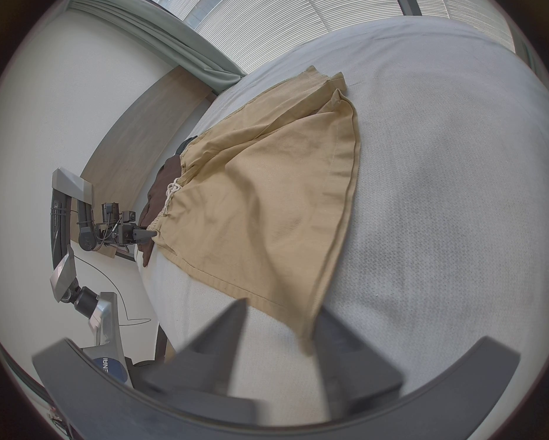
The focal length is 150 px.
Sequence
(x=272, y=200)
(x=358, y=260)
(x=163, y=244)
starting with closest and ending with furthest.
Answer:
(x=358, y=260)
(x=272, y=200)
(x=163, y=244)

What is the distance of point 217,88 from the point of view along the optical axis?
0.969m

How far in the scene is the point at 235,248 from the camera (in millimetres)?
162

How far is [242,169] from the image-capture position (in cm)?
15.2

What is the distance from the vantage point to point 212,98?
105.9 centimetres

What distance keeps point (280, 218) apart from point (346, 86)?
23.0 cm

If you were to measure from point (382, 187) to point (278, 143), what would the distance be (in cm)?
10.4

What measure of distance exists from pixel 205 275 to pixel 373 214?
0.649ft

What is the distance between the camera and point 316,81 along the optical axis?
0.658ft

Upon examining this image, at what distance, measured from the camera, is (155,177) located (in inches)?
31.34

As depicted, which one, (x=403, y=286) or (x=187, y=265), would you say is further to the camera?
(x=187, y=265)

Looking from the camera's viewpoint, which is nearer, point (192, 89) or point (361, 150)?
point (361, 150)

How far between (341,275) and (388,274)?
31 mm

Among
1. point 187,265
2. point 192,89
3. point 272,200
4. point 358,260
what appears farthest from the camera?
point 192,89

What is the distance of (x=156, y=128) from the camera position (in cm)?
76.6

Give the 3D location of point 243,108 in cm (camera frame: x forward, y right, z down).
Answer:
(36.0, -8.5, -30.9)

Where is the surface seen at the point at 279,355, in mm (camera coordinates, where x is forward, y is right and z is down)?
(95, 4, 106)

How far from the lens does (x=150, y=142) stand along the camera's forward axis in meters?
0.748

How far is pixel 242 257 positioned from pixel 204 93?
58.98 inches

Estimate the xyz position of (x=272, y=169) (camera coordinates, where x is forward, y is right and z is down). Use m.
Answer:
(0.136, -0.002, -0.046)

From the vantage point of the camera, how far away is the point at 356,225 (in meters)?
0.102

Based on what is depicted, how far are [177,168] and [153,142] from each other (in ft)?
2.060

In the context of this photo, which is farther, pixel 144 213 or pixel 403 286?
pixel 144 213
